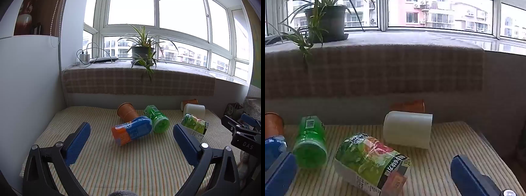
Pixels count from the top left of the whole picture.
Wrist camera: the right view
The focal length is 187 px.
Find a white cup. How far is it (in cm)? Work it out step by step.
Position in the image: (408, 128)
Opposite edges: (383, 127), (431, 132)
Size in pixels = √((431 - 383)² + (132 - 127)²) = 48 px
Actual size ≈ 9.7 cm
Distance = focal length × actual size / size in pixels = 187 × 9.7 / 48 = 37.8 cm
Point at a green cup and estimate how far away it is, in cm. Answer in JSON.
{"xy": [310, 142], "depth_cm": 30.4}
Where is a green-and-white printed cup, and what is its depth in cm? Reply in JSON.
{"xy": [373, 165], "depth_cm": 24.0}
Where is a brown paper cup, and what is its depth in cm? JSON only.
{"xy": [270, 125], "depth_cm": 35.5}
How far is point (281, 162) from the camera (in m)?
0.089
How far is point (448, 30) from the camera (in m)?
1.177
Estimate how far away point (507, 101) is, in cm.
51.4
